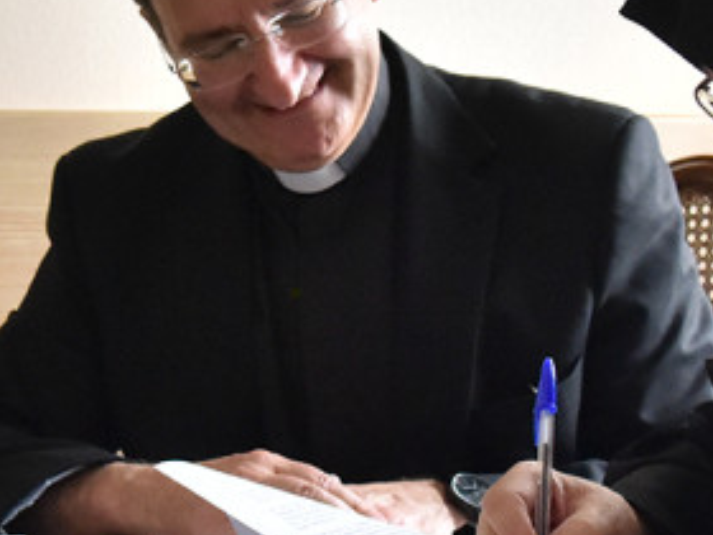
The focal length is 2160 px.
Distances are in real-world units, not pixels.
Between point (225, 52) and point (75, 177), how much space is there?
33 cm

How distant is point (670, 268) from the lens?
7.87 ft

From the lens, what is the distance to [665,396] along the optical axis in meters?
2.32

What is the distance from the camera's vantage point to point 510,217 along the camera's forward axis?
2.38 meters

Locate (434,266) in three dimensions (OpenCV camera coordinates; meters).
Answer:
(0.08, 0.00, 2.36)

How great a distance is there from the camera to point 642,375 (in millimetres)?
2322

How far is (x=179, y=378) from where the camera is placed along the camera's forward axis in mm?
2408

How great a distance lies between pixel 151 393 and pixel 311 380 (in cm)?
19

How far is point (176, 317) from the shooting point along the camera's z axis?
2.42 metres

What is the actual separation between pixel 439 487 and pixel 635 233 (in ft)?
1.24

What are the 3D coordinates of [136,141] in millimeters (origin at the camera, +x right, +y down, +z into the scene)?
(-259, -148, 2534)

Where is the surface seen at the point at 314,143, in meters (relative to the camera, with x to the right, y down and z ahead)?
(-0.05, -0.13, 2.35)

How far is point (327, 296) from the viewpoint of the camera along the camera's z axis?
2.39m

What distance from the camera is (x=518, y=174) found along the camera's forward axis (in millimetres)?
2402

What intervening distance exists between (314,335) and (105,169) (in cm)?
34

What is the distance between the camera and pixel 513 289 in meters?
2.35
